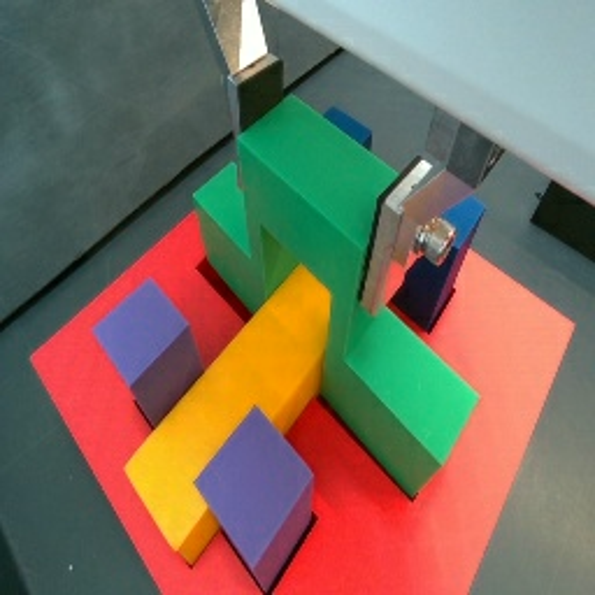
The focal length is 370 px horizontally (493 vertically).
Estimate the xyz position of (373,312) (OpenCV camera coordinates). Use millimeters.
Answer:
(30, 3, 131)

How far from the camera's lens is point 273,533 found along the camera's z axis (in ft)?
0.39

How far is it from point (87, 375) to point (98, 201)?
0.16 meters

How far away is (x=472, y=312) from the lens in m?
0.22

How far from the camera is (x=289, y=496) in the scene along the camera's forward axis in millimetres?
124

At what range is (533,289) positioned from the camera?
0.29 metres

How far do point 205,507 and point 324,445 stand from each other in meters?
0.07

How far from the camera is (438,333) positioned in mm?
215

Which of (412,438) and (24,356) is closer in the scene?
(412,438)

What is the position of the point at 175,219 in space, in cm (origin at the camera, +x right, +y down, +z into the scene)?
(-10.7, -5.6, 33.8)

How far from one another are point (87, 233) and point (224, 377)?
0.21m

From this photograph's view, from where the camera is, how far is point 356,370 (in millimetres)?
161

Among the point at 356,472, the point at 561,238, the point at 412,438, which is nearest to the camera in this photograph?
the point at 412,438

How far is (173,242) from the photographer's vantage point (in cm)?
25.0

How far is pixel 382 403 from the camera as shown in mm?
155

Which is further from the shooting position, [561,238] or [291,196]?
[561,238]

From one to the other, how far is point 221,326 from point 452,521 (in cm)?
14.3

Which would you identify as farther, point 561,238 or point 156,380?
point 561,238

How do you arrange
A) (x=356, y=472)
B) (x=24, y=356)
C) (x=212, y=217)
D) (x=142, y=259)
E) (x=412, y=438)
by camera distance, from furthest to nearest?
(x=24, y=356) → (x=142, y=259) → (x=212, y=217) → (x=356, y=472) → (x=412, y=438)

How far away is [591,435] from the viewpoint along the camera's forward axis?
0.24 m

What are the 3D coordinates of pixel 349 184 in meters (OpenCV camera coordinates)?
(0.021, -0.031, 0.132)

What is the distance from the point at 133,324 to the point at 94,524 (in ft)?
0.42

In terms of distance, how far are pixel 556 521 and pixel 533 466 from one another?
2.5 centimetres
